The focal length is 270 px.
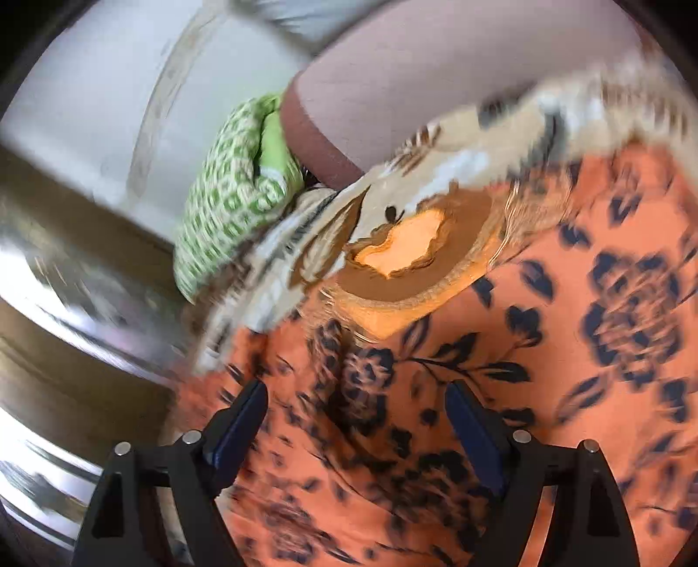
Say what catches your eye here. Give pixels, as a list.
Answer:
- garment [545,340]

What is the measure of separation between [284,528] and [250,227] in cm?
47.8

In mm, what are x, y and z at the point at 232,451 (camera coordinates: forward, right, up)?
(73, -39, -48)

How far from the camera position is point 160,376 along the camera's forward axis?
865 mm

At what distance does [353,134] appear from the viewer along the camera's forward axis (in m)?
0.373

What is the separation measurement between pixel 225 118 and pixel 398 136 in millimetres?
604

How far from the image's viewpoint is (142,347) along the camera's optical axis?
840 mm

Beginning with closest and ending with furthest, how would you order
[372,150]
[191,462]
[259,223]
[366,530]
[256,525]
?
[191,462] < [366,530] < [256,525] < [372,150] < [259,223]

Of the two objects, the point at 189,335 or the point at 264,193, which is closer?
the point at 264,193

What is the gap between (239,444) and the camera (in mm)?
77

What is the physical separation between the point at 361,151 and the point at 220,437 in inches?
17.27

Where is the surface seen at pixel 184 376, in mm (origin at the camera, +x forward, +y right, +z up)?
(556, -416, -177)

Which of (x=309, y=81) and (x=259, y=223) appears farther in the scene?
(x=259, y=223)

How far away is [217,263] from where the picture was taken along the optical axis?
1.760 feet

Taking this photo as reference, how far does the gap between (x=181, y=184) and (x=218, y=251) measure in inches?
23.99

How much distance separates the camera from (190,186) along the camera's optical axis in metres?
0.830

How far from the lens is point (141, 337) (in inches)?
33.33

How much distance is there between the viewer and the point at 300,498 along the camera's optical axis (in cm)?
17.7
